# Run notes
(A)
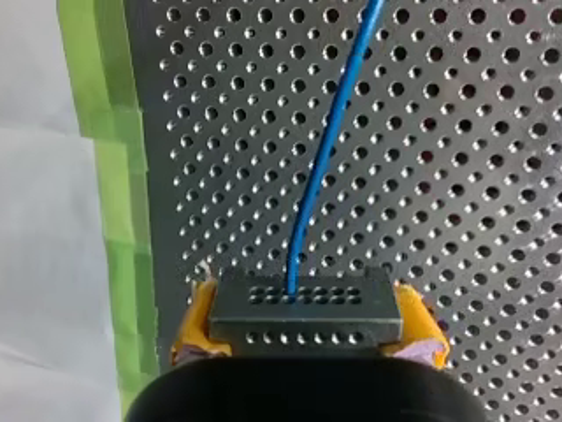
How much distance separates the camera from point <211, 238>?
Somewhere near 391 mm.
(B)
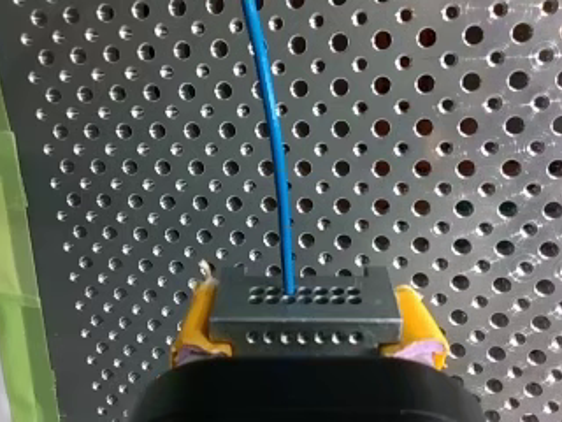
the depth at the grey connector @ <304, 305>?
It's about 112 mm away.
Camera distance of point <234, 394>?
The camera is 79 mm from point <234, 394>.
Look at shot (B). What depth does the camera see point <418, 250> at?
I'd estimate 274 mm.
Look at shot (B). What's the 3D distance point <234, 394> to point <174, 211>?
~232 mm
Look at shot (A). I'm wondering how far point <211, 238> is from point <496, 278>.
I get 199 mm.
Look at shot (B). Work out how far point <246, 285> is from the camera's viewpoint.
118 mm from the camera.
